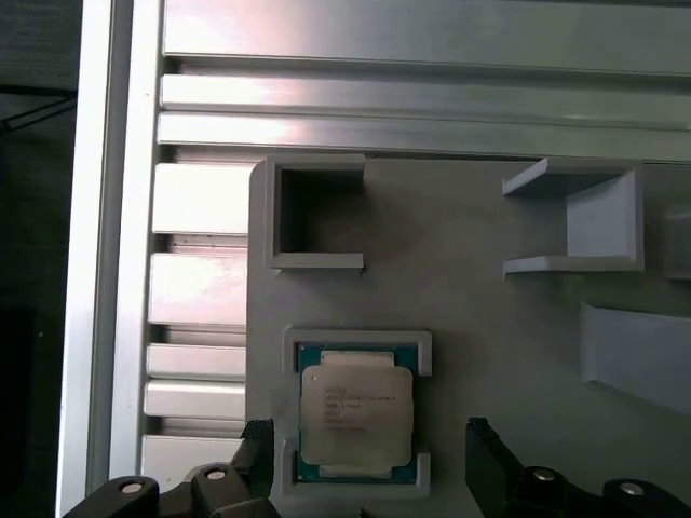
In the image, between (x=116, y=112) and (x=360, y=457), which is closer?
(x=360, y=457)

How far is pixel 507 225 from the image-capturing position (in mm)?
181

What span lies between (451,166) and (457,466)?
126mm

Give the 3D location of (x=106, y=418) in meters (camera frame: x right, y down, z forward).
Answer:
(-0.104, 0.068, 0.187)

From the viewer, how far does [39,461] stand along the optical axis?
1024 mm

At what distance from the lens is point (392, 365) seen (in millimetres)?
165

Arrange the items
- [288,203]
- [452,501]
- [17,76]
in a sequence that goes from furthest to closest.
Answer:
[17,76]
[452,501]
[288,203]

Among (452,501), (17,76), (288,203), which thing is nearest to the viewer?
(288,203)

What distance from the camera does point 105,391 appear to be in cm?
18.7

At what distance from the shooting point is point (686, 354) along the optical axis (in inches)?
5.02

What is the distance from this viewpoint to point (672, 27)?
0.190 m

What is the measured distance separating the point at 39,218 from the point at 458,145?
1179 millimetres

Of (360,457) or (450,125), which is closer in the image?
(360,457)

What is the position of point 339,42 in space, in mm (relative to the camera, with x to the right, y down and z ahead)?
(-2, -99, 190)

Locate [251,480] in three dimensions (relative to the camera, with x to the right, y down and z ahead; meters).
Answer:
(-0.024, 0.056, 0.111)

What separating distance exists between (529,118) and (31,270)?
3.958 ft

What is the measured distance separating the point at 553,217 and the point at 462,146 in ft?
0.162

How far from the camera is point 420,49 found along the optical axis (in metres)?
0.190

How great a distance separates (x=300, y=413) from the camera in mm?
164

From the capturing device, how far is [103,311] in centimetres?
18.8

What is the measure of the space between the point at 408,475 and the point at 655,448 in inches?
4.21

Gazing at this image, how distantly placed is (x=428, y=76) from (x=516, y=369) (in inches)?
5.26
